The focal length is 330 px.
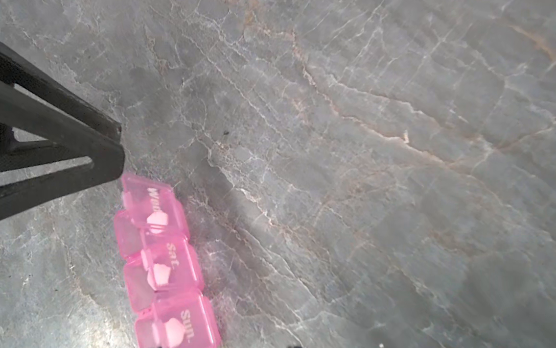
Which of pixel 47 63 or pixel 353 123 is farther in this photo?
pixel 47 63

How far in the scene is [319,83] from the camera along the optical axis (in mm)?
225

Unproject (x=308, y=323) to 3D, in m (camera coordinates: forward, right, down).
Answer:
(0.178, 0.015, 0.074)

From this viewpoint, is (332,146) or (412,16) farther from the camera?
(412,16)

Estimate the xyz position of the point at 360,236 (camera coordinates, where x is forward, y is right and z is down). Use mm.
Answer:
(191, 43, 32)

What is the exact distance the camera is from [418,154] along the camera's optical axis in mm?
204

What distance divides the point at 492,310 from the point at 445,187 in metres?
0.059

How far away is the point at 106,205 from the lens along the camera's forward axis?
20.9 centimetres

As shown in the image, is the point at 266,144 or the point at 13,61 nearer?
the point at 13,61

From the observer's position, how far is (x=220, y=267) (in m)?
0.190

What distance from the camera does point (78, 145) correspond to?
13.5 centimetres

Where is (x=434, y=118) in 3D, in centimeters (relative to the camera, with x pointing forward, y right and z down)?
(21.1, 8.8, -3.0)

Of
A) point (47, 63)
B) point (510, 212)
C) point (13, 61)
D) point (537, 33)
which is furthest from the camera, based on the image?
point (47, 63)

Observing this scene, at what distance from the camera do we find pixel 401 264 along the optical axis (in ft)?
0.607

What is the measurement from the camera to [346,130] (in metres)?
0.213

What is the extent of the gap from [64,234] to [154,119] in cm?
9.7

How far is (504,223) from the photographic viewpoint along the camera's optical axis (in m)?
0.189

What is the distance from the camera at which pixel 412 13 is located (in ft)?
0.775

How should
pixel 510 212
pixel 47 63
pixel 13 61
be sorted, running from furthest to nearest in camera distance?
1. pixel 47 63
2. pixel 510 212
3. pixel 13 61

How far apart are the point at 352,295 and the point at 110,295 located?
0.466 ft

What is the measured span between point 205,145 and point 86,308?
0.402 feet

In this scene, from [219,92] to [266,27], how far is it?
0.059 metres

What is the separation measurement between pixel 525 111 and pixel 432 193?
0.068 metres
